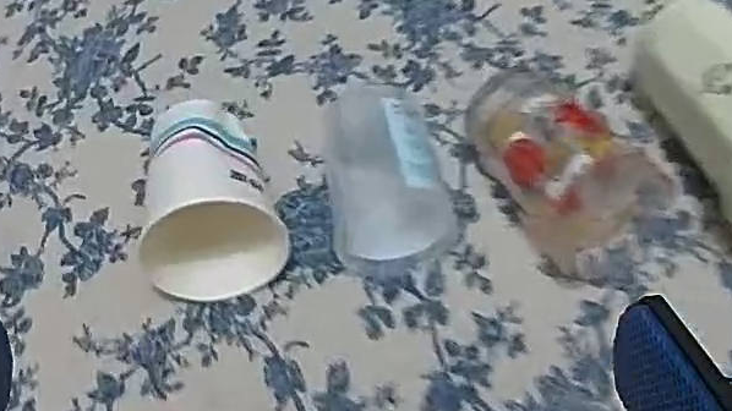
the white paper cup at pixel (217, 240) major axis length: 9.9 centimetres.
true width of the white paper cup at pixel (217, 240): 6.0 centimetres.
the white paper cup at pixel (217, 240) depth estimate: 34.1 centimetres.
